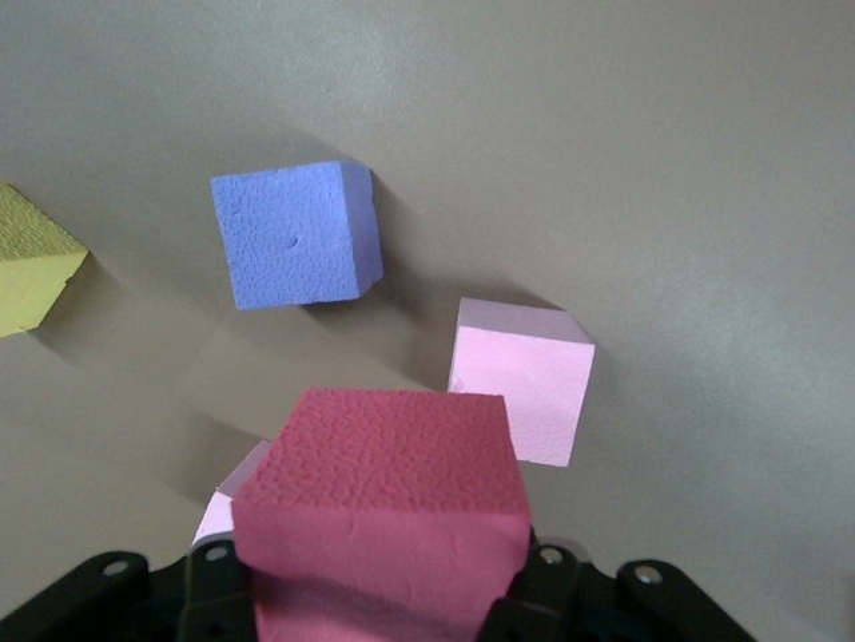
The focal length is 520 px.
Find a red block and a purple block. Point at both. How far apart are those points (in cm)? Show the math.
Red block: at (384, 495), depth ≈ 10.3 cm
Purple block: at (298, 226), depth ≈ 22.3 cm
Difference in the image plane ≈ 9.1 cm
Depth difference = 22.3 - 10.3 = 12.0 cm
Straight-line distance = √(difference in the image plane² + depth difference²) = √(9.1² + 12.0²) = 15.1 cm
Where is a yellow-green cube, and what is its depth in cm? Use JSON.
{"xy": [40, 254], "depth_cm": 26.7}
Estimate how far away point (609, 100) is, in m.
0.26
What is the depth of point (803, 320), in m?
0.27
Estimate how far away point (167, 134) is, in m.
0.28
